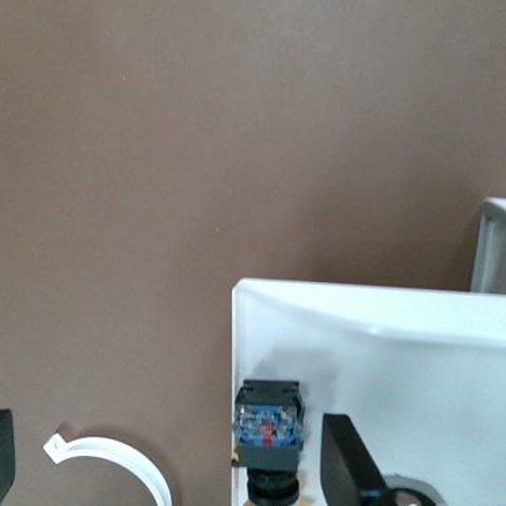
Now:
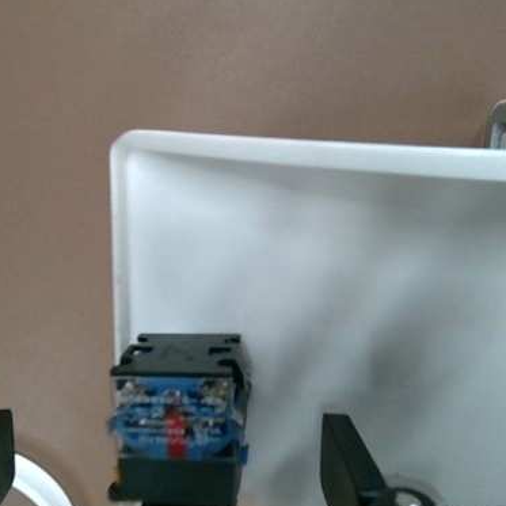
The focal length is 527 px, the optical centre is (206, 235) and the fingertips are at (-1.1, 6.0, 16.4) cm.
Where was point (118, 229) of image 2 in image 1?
[235, 327]
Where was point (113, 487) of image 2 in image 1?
[233, 460]
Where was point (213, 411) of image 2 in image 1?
[286, 423]
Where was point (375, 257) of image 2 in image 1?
[379, 338]
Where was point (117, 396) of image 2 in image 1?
[236, 414]
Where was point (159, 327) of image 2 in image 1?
[254, 376]
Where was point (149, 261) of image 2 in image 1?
[252, 342]
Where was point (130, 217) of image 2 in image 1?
[243, 322]
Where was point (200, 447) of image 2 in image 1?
[280, 441]
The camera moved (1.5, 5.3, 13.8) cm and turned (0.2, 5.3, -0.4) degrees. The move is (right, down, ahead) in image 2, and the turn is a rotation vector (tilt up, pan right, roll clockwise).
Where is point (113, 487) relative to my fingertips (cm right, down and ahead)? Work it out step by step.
Same point in image 1: (233, 460)
Lens distortion: small
Without the rotation = (233, 460) rotated by (-0.2, -5.3, 0.4) degrees = (183, 462)
Shift in x = 183 - 113 = 70 px
Pixels from centre = 183 - 206 = -23 px
Depth = (focal length × move right - pixels from centre × move ahead) / shift = (527 × 1.5 - (-23) × 13.8) / 70 = (790.5 - (-317.4)) / 70 = 1107.9 / 70 = 15.8 cm
Right of the camera = (x - centre x) × depth / focal length = (113 - 206) × 15.8 / 527 = -2.8 cm
Down from the camera = (y - centre y) × depth / focal length = (487 - 235) × 15.8 / 527 = 7.6 cm
Offset = (right, down, depth) - fingertips = (-2.8, 7.6, 15.8) - (-1.1, 6.0, 16.4) = (-1.7, 1.6, -0.6) cm
Between the fingers? maybe
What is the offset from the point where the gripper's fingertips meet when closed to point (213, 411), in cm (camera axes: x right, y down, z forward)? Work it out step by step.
Same point in image 1: (286, 423)
Lens distortion: small, but the shift is too small to rely on once the turn is undone
Depth by eye ≈ 14.5 cm
Right of the camera = (x - centre x) × depth / focal length = (213 - 206) × 14.5 / 527 = 0.2 cm
Down from the camera = (y - centre y) × depth / focal length = (411 - 235) × 14.5 / 527 = 4.8 cm
Offset = (right, down, depth) - fingertips = (0.2, 4.8, 14.5) - (-1.1, 6.0, 16.4) = (1.3, -1.2, -1.9) cm
Between the fingers? maybe
